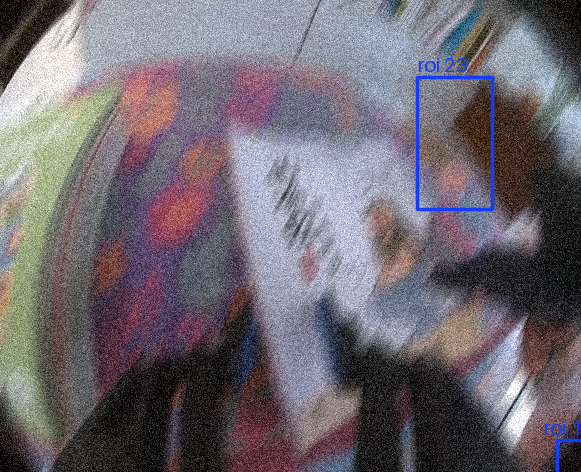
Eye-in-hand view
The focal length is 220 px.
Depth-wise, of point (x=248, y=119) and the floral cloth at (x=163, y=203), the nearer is the floral cloth at (x=163, y=203).
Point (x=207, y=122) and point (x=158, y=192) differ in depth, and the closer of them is point (x=158, y=192).
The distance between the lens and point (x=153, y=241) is 12.0 cm.
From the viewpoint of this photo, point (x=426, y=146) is 29.3 cm away.
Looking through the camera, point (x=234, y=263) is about 13.1 cm away.
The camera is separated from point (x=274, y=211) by 14.7 cm.
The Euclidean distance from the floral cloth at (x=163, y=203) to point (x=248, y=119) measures 12.2 cm.
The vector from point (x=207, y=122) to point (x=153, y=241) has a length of 12.7 cm.
